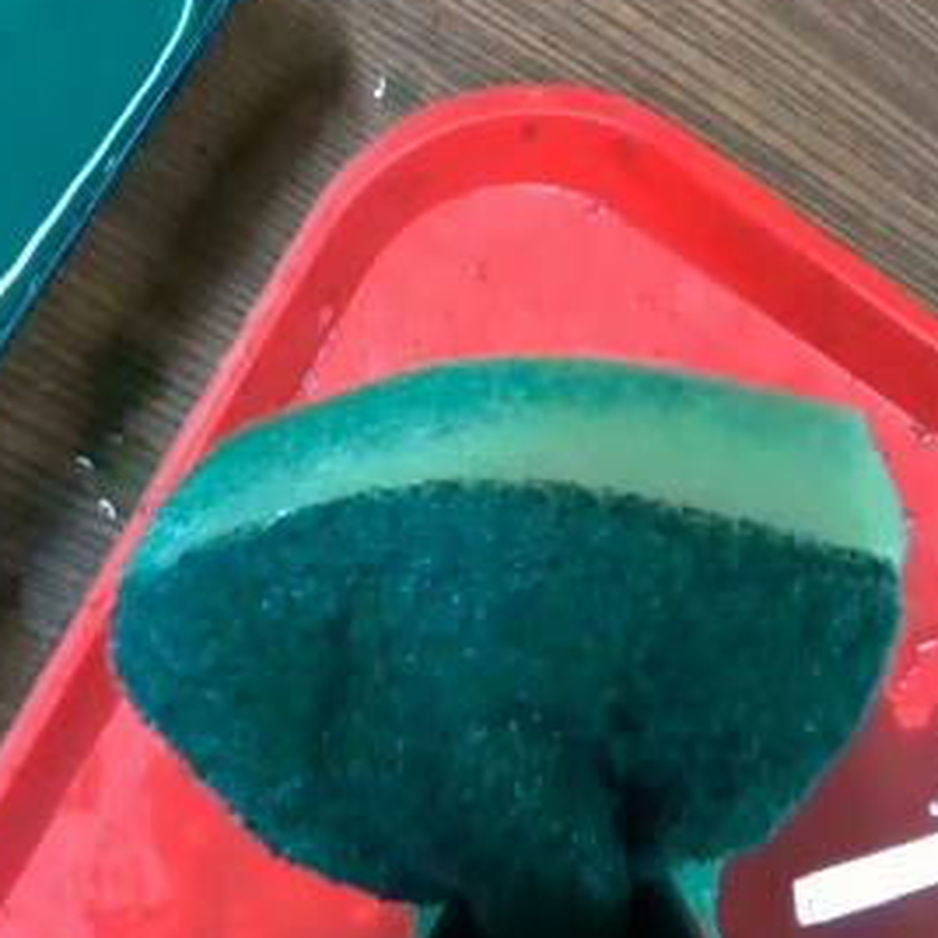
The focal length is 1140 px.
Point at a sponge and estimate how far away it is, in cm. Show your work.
Pixel: (505, 614)
Opposite edges: (222, 445), (818, 770)
Size in the image = √((818 − 222)² + (770 − 445)²) = 679 px
Physical size ≈ 4.8 cm
Distance from the camera = focal length × physical size ÷ size in the image = 1140 × 4.8 ÷ 679 = 8.1 cm
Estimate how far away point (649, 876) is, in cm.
8.5
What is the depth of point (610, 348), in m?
0.22
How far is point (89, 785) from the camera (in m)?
0.20
